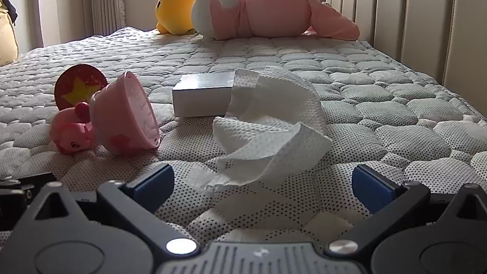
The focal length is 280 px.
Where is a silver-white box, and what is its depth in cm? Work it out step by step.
Location: (202, 95)
Opposite edges: (172, 96), (231, 93)
Size in the image = √((231 − 172)² + (96 − 93)²) = 59 px
Actual size ≈ 6.4 cm
Distance from the camera = focal length × actual size ÷ size in the image = 280 × 6.4 ÷ 59 = 30.4 cm
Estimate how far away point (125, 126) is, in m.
0.21
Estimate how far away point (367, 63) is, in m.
0.51
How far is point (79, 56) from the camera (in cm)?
82.4
